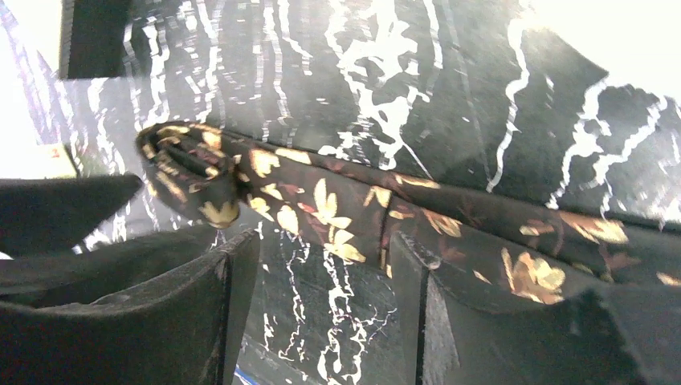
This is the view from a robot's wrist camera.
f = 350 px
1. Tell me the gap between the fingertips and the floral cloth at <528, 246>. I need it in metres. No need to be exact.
~0.10m
